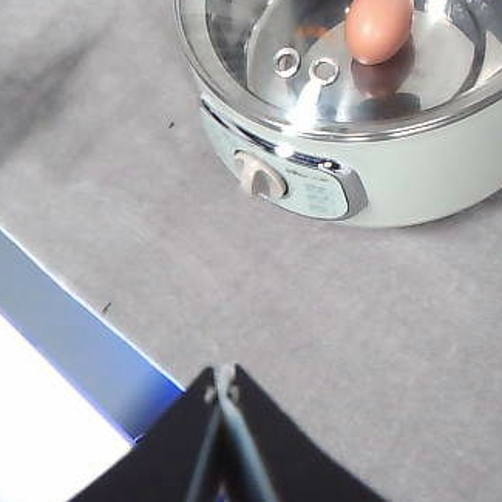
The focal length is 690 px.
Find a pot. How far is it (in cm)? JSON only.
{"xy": [402, 142], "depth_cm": 36.4}
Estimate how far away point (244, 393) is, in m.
0.118
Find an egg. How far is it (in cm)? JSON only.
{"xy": [382, 11], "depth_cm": 44.4}
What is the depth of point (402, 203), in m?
0.422
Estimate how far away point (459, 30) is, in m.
0.491
